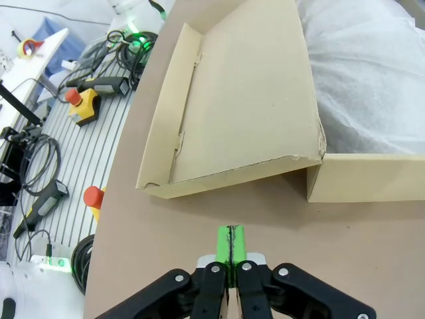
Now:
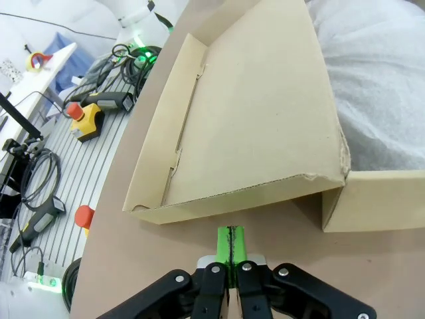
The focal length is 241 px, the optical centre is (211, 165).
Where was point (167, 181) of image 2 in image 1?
[172, 161]
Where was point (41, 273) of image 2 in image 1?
[49, 255]
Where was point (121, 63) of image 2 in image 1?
[115, 48]
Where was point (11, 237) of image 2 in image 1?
[13, 223]
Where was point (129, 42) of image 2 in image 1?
[123, 28]
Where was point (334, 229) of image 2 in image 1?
[316, 200]
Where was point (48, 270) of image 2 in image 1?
[55, 251]
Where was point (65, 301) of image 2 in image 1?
[75, 279]
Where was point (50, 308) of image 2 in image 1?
[62, 287]
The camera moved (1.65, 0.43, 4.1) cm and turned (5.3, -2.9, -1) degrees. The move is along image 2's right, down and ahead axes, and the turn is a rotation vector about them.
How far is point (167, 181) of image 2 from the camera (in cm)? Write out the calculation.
Same point in image 1: (172, 161)
Lens distortion: small
With the camera's turn undone = (172, 161) rotated by (-5.3, 2.9, 1) degrees = (184, 183)
Parallax in x = 184 - 167 = 17 px
Pixels from centre = 184 - 211 = -27 px
Depth = (focal length * move right - pixels from centre * move ahead) / parallax = (241 * 1.65 - (-27) * 4.1) / 17 = (397.65 - (-110.7)) / 17 = 508.35 / 17 = 29.9 cm
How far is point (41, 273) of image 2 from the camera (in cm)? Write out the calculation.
Same point in image 1: (49, 255)
Lens distortion: too large to triangulate
Estimated depth: about 37.1 cm
